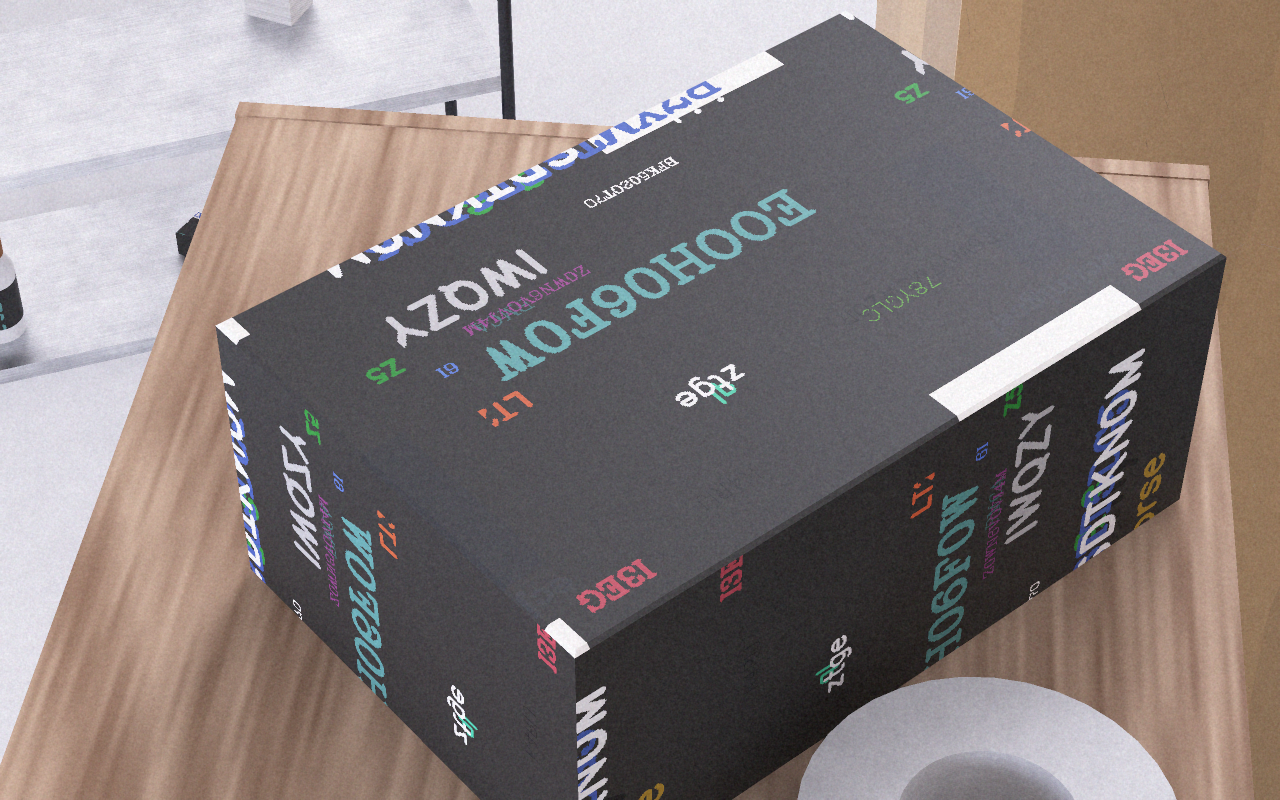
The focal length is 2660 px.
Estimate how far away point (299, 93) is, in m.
2.240
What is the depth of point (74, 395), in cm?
228.7
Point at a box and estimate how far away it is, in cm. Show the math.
Pixel: (716, 422)
Endpoints: (321, 638), (1164, 217)
Size in pixels = √((1164 - 321)² + (638 - 217)²) = 942 px
Real size ≈ 17.8 cm
Depth = focal length × real size / size in pixels = 2660 × 17.8 / 942 = 50.3 cm
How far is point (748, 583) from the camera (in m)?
0.445
